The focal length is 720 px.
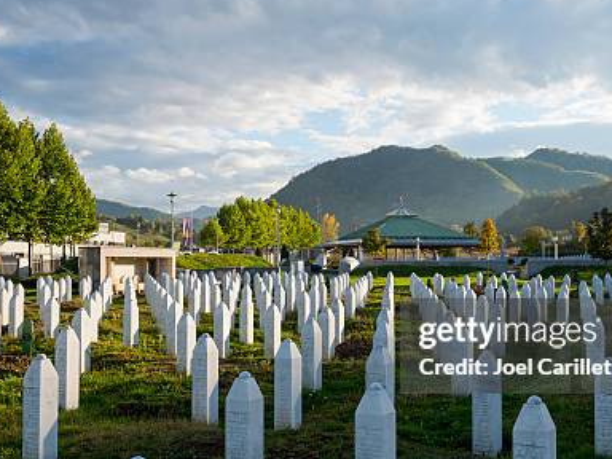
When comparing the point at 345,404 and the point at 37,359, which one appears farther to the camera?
the point at 345,404

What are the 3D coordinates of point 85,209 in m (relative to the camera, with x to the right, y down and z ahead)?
(-13.57, -1.21, 44.11)

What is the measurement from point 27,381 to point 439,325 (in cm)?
845

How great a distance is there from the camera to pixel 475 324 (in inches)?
558

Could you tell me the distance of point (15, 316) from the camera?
16211mm

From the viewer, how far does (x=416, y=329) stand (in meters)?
17.5

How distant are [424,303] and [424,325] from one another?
3366 mm

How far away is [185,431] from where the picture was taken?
8089 mm

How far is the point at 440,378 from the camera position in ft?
38.7

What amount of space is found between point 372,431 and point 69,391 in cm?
522

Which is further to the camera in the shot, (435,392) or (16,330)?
(16,330)

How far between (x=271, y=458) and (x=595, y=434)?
137 inches

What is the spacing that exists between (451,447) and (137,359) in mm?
6921

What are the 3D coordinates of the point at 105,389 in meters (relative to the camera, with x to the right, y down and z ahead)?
(-3.01, 2.42, 10.78)

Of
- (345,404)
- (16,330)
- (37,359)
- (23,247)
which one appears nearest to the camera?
(37,359)

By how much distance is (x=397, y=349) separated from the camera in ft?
49.0

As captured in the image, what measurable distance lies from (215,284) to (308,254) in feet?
175

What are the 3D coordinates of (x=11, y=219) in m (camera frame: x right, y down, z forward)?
(-14.39, -0.50, 35.14)

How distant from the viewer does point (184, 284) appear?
894 inches

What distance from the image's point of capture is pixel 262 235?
7642 cm

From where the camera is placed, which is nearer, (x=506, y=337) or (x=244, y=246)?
(x=506, y=337)

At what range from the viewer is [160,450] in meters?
7.40

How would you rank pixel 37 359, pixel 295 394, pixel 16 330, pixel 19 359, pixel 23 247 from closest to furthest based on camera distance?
1. pixel 37 359
2. pixel 295 394
3. pixel 19 359
4. pixel 16 330
5. pixel 23 247
